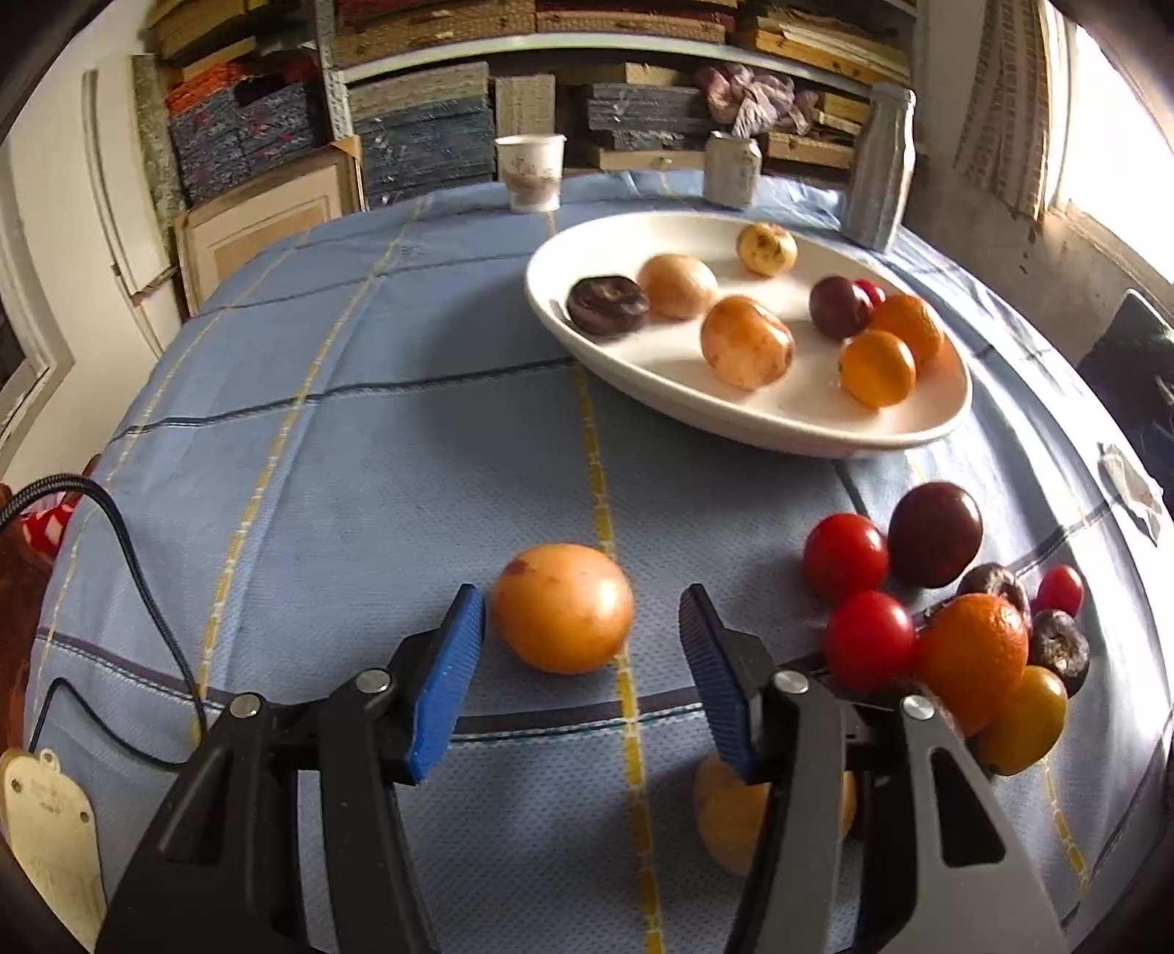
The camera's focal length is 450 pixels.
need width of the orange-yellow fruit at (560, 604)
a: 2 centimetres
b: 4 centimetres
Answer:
b
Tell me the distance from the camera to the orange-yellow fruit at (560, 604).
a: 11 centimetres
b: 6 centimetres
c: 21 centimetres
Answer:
a
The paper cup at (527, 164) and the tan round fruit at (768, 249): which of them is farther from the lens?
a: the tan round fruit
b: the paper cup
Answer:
b
